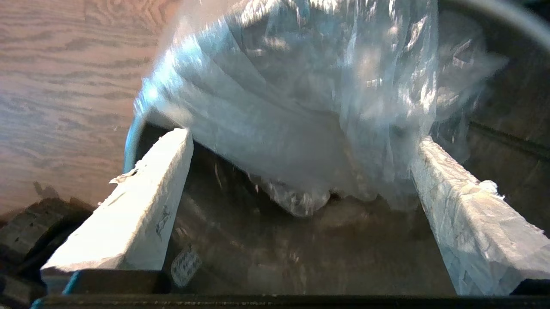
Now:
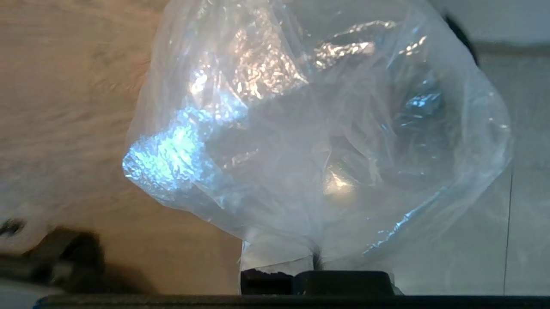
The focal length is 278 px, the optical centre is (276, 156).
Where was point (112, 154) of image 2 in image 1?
[115, 108]
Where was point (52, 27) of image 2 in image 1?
out of view
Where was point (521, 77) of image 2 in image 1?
out of view
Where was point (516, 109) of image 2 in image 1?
out of view
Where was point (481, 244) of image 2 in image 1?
out of view
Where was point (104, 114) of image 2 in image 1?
[104, 44]
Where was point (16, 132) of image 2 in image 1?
out of view
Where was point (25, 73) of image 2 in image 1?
out of view
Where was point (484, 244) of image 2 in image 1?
out of view
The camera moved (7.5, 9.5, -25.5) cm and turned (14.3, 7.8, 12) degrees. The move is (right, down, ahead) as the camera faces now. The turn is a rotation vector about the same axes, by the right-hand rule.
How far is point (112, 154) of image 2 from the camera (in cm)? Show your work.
Same point in image 1: (115, 108)
Lens distortion: small
With the camera's turn undone = (115, 108) rotated by (-14.3, -7.8, -12) degrees = (59, 218)
Disparity in y = 218 - 154 = 64 px
Pixels from centre = 218 - 156 = 62 px
Depth = (focal length · move down - pixels from centre · move ahead) / disparity = (278 · 9.5 - 62 · (-25.5)) / 64 = (2641 - (-1581)) / 64 = 4222 / 64 = 66.0 cm
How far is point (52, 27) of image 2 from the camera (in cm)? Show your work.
Same point in image 1: out of view, so can't triangulate
Estimated depth ≈ 63.2 cm
